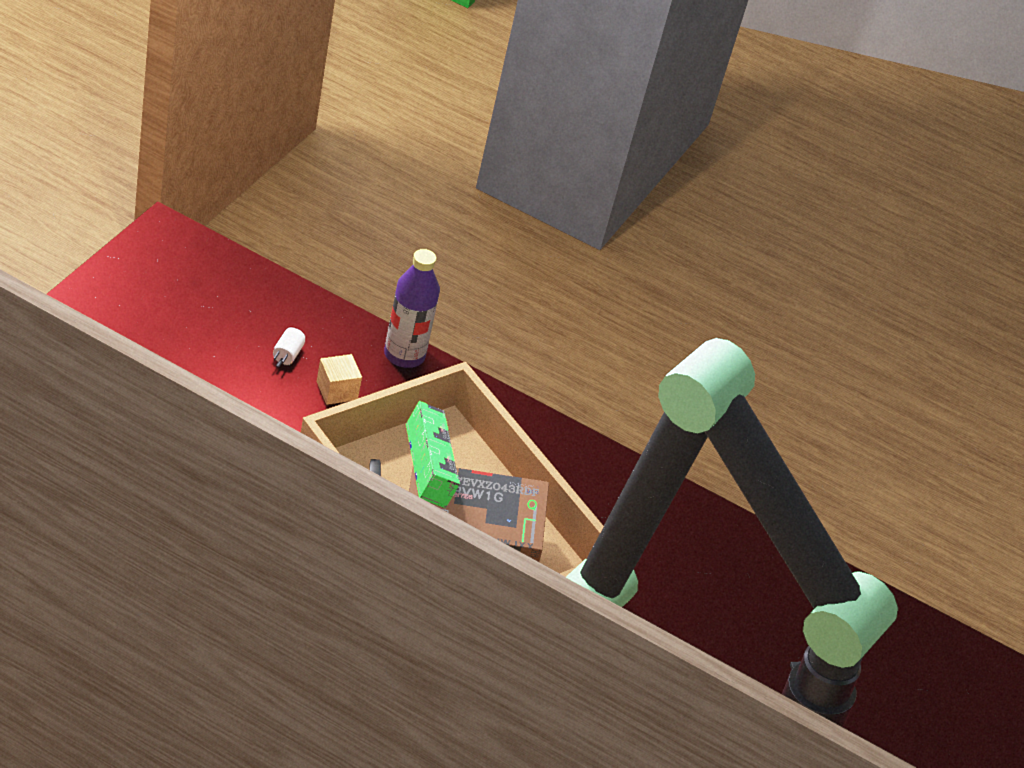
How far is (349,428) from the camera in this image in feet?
8.97

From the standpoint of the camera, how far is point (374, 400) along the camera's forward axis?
272.2 centimetres

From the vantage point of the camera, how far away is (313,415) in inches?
105.53

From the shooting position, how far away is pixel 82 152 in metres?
4.20

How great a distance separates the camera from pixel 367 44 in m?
4.66

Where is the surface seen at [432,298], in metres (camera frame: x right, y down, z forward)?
(-0.110, -0.118, 2.803)

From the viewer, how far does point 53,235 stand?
4011mm

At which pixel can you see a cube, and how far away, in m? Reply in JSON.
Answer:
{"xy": [339, 379], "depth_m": 2.778}

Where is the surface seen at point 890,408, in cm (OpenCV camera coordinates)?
(76.5, 5.0, 411.0)

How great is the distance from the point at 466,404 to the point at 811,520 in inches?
29.64

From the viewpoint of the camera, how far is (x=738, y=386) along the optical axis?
2.16m

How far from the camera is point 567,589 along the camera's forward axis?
6.283 ft

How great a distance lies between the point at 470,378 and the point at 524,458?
142 mm

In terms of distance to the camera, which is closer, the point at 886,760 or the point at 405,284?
the point at 886,760

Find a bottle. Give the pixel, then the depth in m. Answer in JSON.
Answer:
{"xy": [413, 312], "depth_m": 2.810}

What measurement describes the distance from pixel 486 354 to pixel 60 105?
1.09 metres

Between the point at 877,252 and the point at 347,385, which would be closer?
the point at 347,385

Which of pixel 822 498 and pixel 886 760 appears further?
pixel 822 498

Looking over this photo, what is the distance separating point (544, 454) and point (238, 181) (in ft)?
5.11
